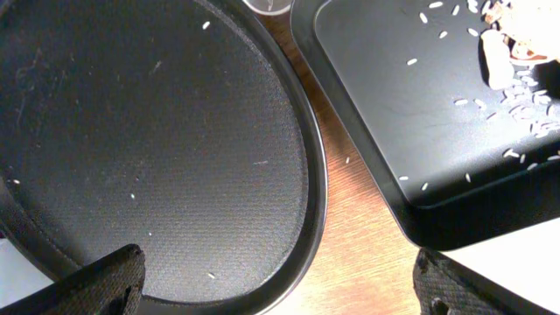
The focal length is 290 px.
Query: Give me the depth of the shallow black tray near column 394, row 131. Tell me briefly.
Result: The shallow black tray near column 394, row 131 sits about 20.4 cm away.
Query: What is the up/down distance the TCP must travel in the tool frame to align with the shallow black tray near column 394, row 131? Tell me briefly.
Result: Nudge it 0.3 cm up.
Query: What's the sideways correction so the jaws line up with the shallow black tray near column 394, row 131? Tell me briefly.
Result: 8.3 cm to the right, approximately.
